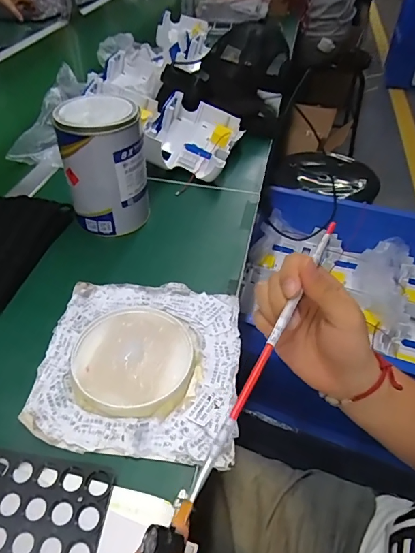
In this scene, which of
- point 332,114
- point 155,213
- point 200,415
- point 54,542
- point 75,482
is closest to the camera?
point 54,542

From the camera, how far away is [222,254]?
1.795 ft

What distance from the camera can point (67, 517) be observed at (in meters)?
0.293

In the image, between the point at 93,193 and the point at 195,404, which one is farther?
the point at 93,193

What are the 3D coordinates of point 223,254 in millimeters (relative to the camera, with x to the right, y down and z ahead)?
(20, -30, 547)

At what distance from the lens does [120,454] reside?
1.101 ft

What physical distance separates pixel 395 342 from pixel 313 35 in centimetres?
161.1

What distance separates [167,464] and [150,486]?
2.2 cm

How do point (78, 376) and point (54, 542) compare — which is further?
point (78, 376)

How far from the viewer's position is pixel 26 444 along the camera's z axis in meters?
0.332

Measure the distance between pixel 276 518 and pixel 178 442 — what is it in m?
0.202

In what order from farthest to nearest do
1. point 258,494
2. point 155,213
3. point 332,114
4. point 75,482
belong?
point 332,114 → point 155,213 → point 258,494 → point 75,482

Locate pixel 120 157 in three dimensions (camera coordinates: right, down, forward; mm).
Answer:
(-104, -142, 476)

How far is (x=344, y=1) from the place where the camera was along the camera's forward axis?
1.852 meters

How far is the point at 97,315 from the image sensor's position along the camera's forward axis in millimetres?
442

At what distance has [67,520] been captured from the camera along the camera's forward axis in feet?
0.955

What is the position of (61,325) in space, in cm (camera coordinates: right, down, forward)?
(-16.2, 5.5, 43.2)

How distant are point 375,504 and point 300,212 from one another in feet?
2.052

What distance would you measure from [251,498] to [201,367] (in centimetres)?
19.8

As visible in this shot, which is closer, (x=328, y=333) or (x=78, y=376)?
(x=328, y=333)

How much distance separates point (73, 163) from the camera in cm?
48.1

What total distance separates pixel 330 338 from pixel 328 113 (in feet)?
5.743

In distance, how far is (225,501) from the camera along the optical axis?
480 mm
